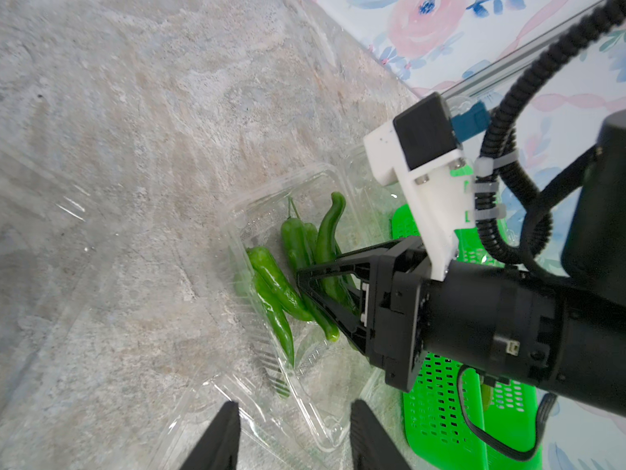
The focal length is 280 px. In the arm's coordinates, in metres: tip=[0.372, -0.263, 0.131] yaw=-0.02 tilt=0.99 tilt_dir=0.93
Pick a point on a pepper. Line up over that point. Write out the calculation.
Pepper: pixel (265, 264)
Going straight down, the gripper lands at: (175, 376)
Gap right in the picture ≈ 0.050 m
Gap up in the picture ≈ 0.073 m
Picture right, in the arm's axes = (cos(yaw), sin(yaw)) = (cos(-0.02), sin(-0.02)) = (1.000, -0.020)
Picture up, in the arm's axes = (-sin(yaw), cos(yaw)) = (0.020, 1.000)
Move = gap right * picture right + gap up * picture up = 0.050 * (1.000, -0.020) + 0.073 * (0.020, 1.000) = (0.051, 0.072) m
New position = tip + move = (0.372, -0.263) + (0.051, 0.072) = (0.423, -0.191) m
Distance to move = sqrt(0.051^2 + 0.072^2) = 0.088 m
Already lined up (within 0.02 m)? 0.088 >= 0.02, so no
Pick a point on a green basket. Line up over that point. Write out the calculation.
Green basket: pixel (441, 438)
Going straight down, the gripper lands at: (175, 376)
Gap right in the picture ≈ 0.267 m
Gap up in the picture ≈ -0.074 m
Picture right, in the arm's axes = (cos(yaw), sin(yaw)) = (cos(-0.02), sin(-0.02)) = (1.000, -0.020)
Picture up, in the arm's axes = (-sin(yaw), cos(yaw)) = (0.020, 1.000)
Move = gap right * picture right + gap up * picture up = 0.267 * (1.000, -0.020) + (-0.074) * (0.020, 1.000) = (0.266, -0.079) m
New position = tip + move = (0.372, -0.263) + (0.266, -0.079) = (0.638, -0.342) m
Distance to move = sqrt(0.266^2 + (-0.079)^2) = 0.277 m
Already lined up (within 0.02 m)? 0.277 >= 0.02, so no
